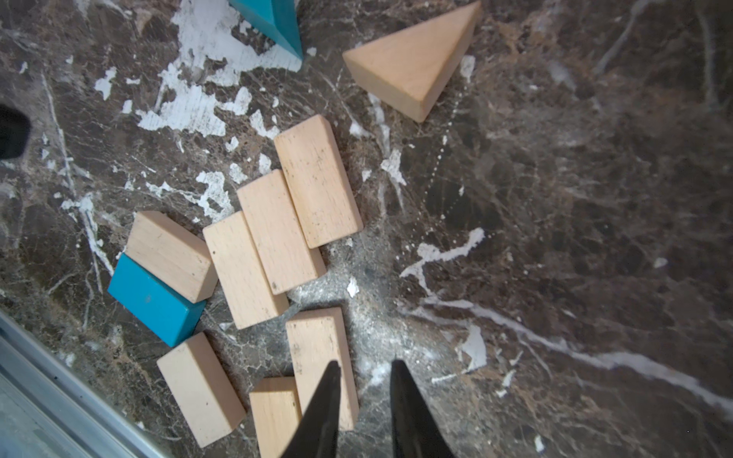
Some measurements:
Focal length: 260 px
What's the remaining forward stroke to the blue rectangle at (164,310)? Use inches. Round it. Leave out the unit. 2
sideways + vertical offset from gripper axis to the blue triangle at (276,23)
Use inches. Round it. left 2 / up 5
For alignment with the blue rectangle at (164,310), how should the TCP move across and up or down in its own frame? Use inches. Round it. left 5 / down 1
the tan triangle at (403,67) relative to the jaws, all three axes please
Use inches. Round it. right 1 / up 4 / forward 2
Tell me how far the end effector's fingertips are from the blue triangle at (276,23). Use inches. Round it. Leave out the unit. 6
